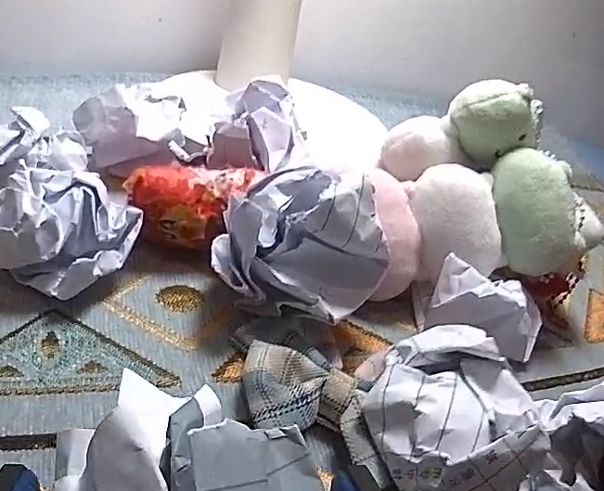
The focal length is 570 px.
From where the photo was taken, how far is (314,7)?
427mm

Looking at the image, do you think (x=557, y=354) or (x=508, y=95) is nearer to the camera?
(x=508, y=95)

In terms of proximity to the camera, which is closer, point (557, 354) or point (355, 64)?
point (557, 354)

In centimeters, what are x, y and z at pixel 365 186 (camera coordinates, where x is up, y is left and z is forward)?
(2.0, -2.1, 18.7)

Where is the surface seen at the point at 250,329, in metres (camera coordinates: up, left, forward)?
(-0.030, 0.019, 0.205)

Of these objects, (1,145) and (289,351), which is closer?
(289,351)

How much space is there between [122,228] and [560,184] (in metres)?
0.180

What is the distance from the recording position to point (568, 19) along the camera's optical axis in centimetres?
50.5

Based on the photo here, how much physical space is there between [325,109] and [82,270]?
0.238m

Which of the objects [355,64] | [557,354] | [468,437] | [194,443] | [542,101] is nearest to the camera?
[194,443]

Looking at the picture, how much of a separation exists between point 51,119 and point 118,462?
294 mm

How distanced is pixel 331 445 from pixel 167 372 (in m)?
0.061

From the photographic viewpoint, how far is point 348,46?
456mm

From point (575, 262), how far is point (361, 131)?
167mm

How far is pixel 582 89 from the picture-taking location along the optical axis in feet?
1.845

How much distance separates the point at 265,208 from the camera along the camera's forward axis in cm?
19.2

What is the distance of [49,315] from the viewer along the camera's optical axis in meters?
0.194

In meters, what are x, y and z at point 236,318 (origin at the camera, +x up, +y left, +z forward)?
(-0.028, 0.025, 0.217)

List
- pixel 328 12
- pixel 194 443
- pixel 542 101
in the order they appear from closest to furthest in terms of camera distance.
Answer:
1. pixel 194 443
2. pixel 328 12
3. pixel 542 101

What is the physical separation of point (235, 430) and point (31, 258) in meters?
0.124

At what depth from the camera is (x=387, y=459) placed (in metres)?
0.159

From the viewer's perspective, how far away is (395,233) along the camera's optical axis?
0.226 metres

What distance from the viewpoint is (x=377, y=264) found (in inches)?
8.07
